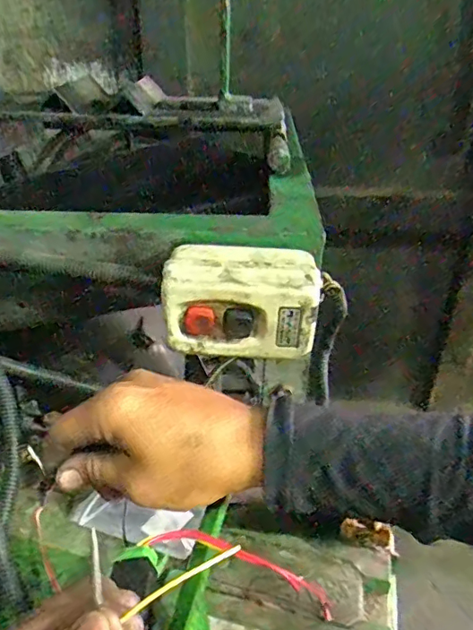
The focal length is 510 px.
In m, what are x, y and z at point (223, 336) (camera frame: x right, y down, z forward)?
(-0.009, 0.015, 0.336)

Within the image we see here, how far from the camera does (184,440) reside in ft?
0.858

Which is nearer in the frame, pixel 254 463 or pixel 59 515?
pixel 254 463

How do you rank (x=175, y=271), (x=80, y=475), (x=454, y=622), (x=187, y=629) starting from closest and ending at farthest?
(x=187, y=629) → (x=80, y=475) → (x=175, y=271) → (x=454, y=622)

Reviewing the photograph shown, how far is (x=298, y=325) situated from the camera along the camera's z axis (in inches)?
12.80

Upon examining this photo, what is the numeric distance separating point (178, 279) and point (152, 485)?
125 mm

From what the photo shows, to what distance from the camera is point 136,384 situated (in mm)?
282

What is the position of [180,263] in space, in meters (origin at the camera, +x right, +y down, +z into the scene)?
(-0.037, -0.034, 0.333)

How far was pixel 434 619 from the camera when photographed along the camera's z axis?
856 millimetres

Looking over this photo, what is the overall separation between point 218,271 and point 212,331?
0.040m

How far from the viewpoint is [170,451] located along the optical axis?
26.1 centimetres

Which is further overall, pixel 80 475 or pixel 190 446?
pixel 80 475

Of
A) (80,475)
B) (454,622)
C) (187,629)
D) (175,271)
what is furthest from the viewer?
(454,622)

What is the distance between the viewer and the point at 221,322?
1.083 feet

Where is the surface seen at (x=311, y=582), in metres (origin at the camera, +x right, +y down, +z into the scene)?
(0.046, 0.165, 0.306)

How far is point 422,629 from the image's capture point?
0.838 meters

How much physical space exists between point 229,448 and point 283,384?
167mm

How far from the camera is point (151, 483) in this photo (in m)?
0.266

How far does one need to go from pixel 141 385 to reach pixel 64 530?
0.440 ft

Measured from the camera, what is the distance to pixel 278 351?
1.111 ft

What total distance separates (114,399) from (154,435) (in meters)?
0.031

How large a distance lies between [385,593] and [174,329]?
21.5 centimetres

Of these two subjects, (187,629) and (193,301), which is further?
(193,301)
